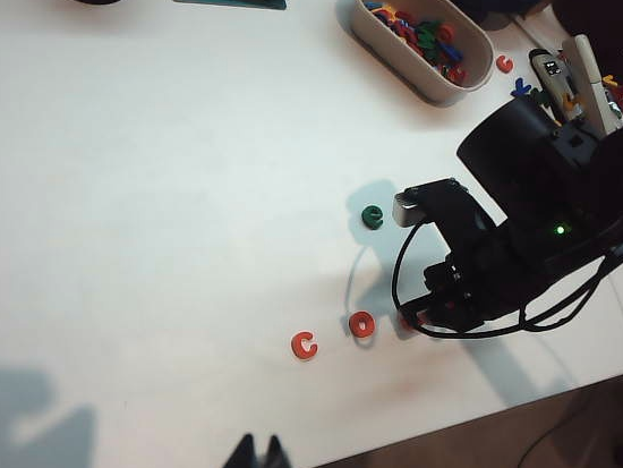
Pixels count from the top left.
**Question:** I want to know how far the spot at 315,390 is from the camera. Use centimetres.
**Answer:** 44.9cm or so.

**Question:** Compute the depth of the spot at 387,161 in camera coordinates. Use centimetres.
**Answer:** About 57.5cm from the camera.

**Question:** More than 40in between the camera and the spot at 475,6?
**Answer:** no

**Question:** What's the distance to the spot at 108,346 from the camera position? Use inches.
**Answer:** The camera is 15.9in from the spot at 108,346.

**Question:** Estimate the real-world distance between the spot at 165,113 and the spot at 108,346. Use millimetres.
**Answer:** Approximately 225mm.

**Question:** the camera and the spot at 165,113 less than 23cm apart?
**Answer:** no

